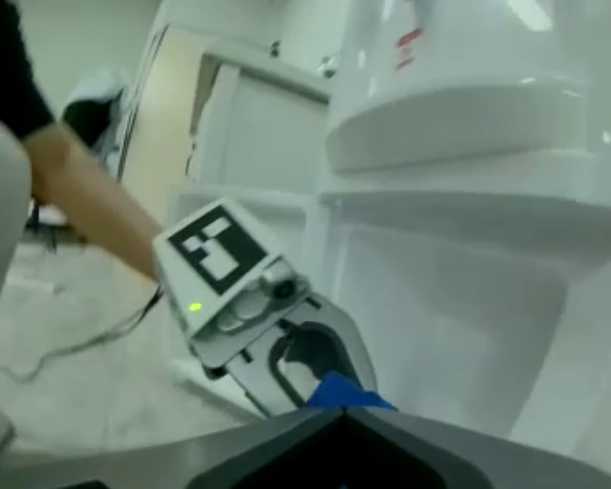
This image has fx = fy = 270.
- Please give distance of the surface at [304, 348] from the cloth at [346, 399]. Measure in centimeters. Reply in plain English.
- The vector from the surface at [304, 348] to the cloth at [346, 399] has a length of 6.8 cm.
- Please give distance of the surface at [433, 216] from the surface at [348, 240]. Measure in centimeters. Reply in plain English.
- The vector from the surface at [433, 216] to the surface at [348, 240] has a length of 12.3 cm.
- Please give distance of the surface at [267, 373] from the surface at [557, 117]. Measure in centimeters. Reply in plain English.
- The vector from the surface at [267, 373] to the surface at [557, 117] has a length of 21.9 cm.
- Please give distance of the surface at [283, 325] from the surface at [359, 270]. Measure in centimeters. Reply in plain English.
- The vector from the surface at [283, 325] to the surface at [359, 270] has a length of 13.9 cm.
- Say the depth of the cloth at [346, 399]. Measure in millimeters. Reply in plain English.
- The cloth at [346, 399] sits 146 mm from the camera.
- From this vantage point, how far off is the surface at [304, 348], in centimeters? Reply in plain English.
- The depth of the surface at [304, 348] is 20.8 cm.
